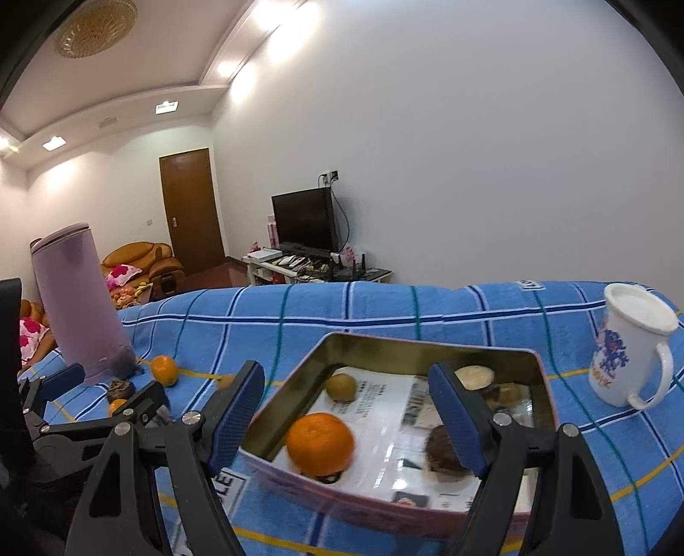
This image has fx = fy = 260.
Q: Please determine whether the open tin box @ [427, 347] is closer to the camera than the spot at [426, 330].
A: Yes
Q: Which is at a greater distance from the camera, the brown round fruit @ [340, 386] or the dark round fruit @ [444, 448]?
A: The brown round fruit
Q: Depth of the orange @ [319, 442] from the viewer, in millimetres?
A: 149 mm
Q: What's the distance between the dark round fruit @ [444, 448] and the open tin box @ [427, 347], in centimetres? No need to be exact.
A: 10 cm
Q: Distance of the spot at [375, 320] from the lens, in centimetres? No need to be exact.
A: 29 cm
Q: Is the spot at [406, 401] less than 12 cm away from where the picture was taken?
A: No
